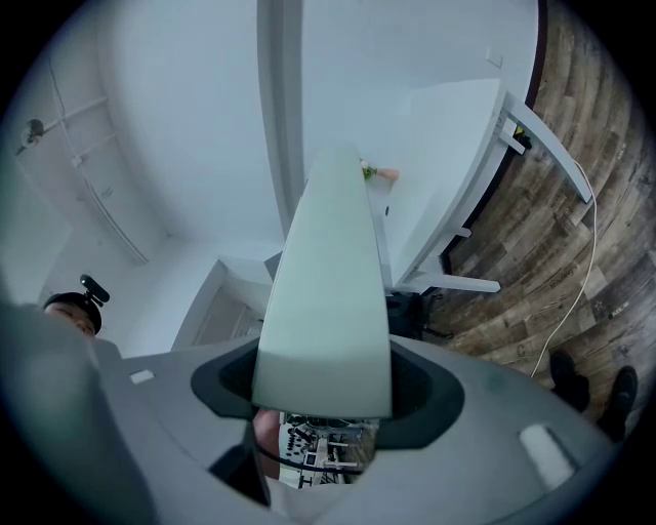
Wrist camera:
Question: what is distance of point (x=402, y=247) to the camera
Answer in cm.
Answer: It's about 66.5 cm away.

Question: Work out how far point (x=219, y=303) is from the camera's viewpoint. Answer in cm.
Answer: About 276.3 cm.

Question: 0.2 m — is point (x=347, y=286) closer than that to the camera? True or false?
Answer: true

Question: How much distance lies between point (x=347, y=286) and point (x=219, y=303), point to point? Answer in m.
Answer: Close to 3.590 m.

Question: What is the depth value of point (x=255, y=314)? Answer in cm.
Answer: It's roughly 381.2 cm from the lens.

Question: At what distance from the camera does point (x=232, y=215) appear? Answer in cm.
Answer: That's 111.1 cm.

